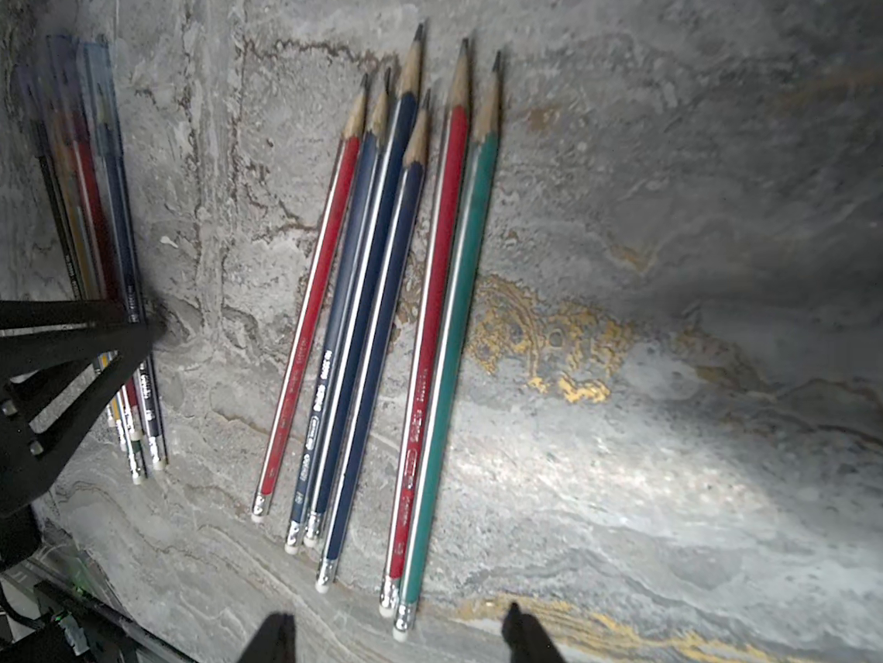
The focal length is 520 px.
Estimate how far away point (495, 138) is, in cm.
13.8
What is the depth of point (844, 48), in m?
0.10
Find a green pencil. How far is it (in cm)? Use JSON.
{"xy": [486, 129], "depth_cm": 13.8}
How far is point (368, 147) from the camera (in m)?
0.16
